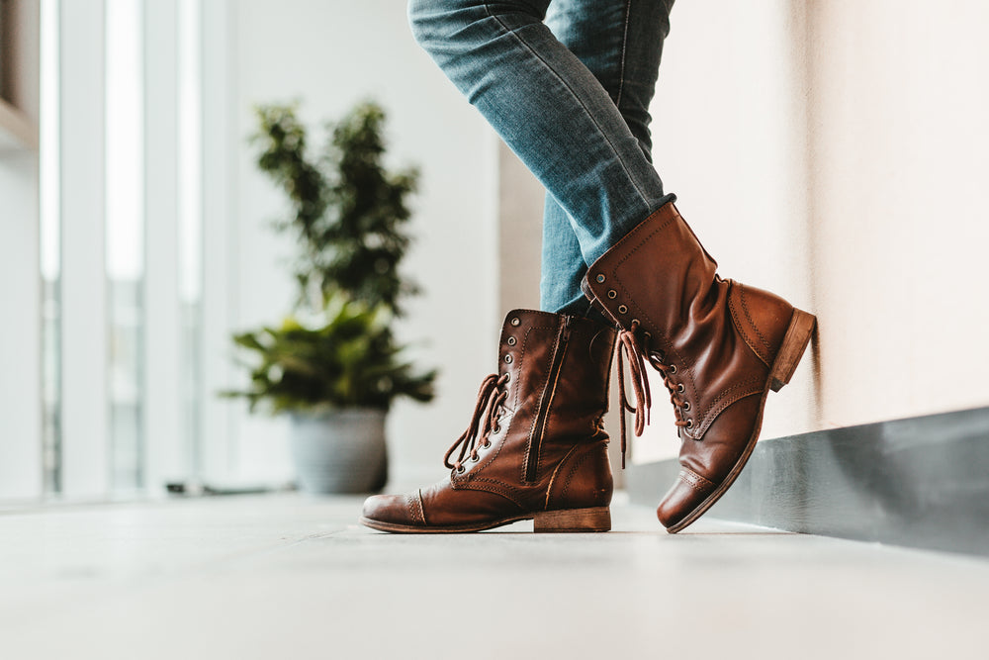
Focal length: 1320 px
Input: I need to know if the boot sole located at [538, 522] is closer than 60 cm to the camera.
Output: no
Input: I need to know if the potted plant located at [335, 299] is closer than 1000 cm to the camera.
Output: yes
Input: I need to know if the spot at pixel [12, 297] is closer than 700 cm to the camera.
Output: yes
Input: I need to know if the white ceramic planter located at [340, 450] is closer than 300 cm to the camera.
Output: no
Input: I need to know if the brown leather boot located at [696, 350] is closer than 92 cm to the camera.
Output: no
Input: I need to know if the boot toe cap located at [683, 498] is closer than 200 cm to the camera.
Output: yes
